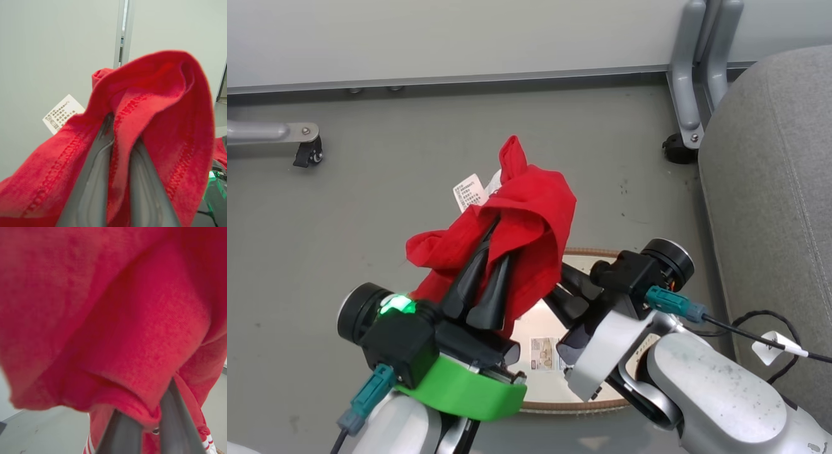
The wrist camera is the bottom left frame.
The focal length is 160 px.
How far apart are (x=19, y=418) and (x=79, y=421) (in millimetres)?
290

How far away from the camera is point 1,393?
0.674 meters

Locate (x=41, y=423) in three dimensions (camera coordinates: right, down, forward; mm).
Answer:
(-309, 362, 738)

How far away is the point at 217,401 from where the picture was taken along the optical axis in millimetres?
614

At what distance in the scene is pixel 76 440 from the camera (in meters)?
0.633

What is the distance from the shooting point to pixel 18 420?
769mm

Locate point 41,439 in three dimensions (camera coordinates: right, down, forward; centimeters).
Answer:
(-28.3, 39.5, 66.7)

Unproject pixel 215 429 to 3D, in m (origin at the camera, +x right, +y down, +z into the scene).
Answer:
(0.383, 0.343, 0.518)

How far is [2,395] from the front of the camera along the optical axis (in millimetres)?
672

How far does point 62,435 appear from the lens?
26.29 inches

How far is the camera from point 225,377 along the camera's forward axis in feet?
2.304

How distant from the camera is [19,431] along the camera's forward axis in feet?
2.359
